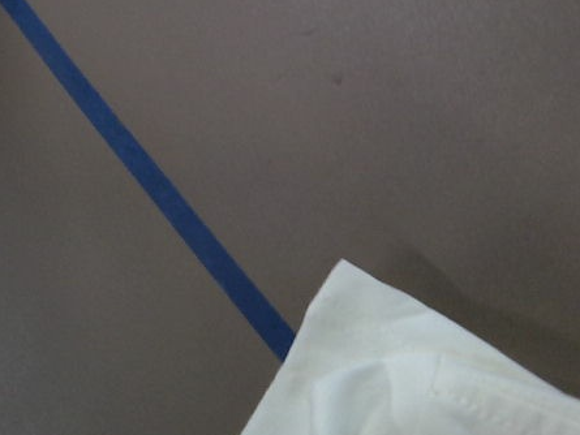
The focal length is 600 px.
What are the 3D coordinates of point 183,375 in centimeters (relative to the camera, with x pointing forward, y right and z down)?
(21.4, -3.8, 5.7)

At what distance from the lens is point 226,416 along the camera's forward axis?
208 millimetres

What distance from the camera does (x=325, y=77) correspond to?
0.21 m

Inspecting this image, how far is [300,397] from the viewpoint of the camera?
0.19m

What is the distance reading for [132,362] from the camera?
0.22m

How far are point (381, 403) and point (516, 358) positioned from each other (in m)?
0.04

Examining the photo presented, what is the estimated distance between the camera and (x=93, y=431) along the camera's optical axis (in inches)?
8.80

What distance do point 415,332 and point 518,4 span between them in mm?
107

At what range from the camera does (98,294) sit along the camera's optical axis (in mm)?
229

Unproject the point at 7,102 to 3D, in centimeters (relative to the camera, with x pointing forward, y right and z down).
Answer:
(25.3, -12.3, -5.0)

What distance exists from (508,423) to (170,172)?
13.9cm

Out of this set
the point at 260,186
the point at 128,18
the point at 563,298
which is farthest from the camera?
the point at 128,18

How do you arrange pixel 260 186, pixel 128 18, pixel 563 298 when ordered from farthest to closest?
pixel 128 18 → pixel 260 186 → pixel 563 298

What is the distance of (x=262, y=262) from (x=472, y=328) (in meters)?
0.07

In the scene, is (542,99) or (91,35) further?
(91,35)

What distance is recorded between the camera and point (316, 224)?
0.20m

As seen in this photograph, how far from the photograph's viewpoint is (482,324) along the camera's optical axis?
0.609ft

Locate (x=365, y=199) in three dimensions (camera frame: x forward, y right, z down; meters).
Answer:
(0.200, 0.025, -0.006)

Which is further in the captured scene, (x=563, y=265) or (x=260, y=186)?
(x=260, y=186)

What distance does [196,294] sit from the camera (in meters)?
0.22

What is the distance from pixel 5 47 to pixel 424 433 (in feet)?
0.75

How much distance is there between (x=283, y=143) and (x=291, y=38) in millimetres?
38

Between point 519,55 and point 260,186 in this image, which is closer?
point 519,55
